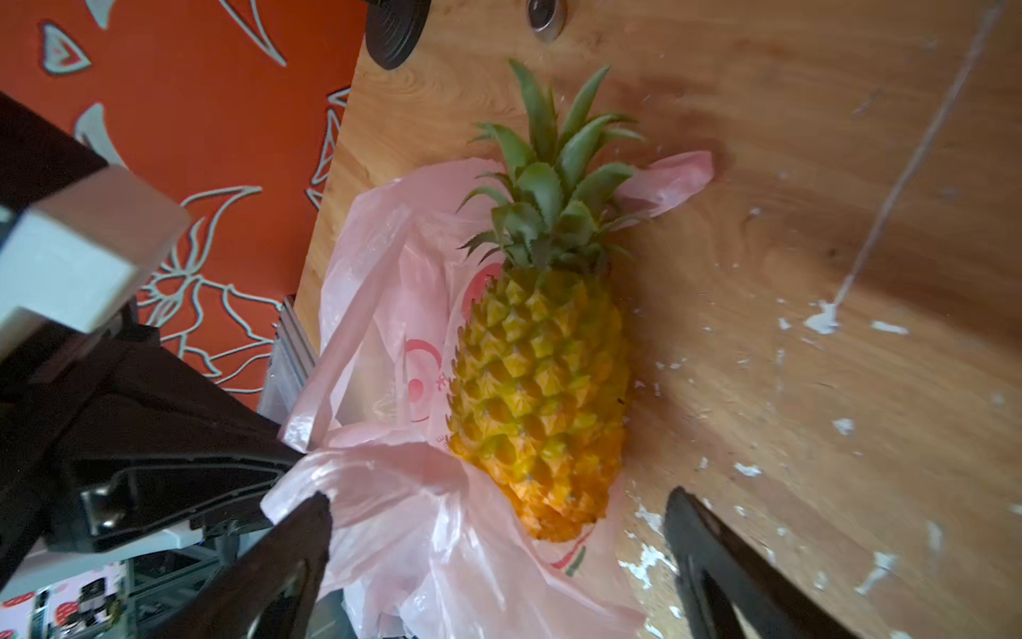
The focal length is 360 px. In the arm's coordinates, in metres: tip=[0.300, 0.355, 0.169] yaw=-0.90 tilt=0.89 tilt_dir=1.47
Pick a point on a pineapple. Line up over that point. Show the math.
Pineapple: pixel (541, 360)
Where the gripper would land: (672, 429)
Error right in the image: about -0.031 m
Error up in the image: about 0.037 m
Image right, in the arm's axes = (cos(yaw), sin(yaw)) = (cos(-0.90), sin(-0.90)) = (0.622, -0.783)
Image up, in the arm's axes = (-sin(yaw), cos(yaw)) = (0.783, 0.622)
Move = error right * image right + error up * image up = -0.031 * (0.622, -0.783) + 0.037 * (0.783, 0.622) = (0.010, 0.047) m
Target = tip + move = (0.300, 0.355) + (0.010, 0.047) = (0.310, 0.402) m
Length of the move = sqrt(0.010^2 + 0.047^2) = 0.048 m
Lined up already (within 0.02 m)? 0.048 >= 0.02, so no
